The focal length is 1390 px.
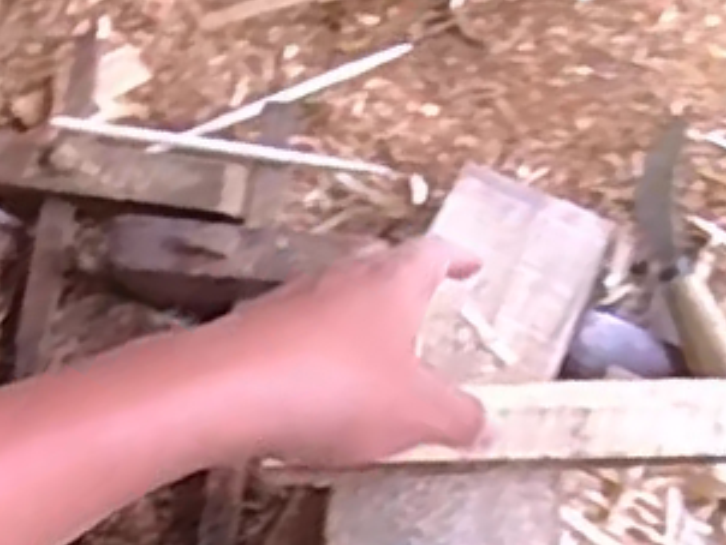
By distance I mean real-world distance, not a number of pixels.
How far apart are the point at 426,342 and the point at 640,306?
0.13m

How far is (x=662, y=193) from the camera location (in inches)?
31.64

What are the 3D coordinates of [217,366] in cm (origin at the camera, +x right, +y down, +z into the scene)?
(-4.4, 2.8, 41.6)

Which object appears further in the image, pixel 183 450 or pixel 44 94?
pixel 44 94

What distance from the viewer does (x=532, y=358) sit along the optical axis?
0.72m

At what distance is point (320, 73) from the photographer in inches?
33.03

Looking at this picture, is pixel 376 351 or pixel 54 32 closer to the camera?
pixel 376 351

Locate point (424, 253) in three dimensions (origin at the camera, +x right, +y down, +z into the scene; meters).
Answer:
(0.023, -0.007, 0.518)

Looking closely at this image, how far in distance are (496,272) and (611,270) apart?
0.09 meters

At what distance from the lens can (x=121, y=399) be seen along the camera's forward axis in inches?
15.50

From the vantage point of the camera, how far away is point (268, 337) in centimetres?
43.3

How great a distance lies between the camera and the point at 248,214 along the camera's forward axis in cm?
76.7

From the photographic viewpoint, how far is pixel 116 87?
2.723 feet

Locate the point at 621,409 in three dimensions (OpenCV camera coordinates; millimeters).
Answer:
(112, 59, 603)

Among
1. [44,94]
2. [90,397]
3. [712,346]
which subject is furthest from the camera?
[44,94]

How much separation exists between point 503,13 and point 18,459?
54.8 cm

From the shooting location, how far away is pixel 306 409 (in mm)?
425

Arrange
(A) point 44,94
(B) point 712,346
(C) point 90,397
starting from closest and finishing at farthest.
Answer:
(C) point 90,397
(B) point 712,346
(A) point 44,94

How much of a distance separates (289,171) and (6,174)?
0.16 m

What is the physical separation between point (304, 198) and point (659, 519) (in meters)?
0.26

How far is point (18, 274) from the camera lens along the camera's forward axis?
2.597 ft

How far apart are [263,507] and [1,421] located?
1.218ft

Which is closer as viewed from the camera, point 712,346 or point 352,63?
point 712,346
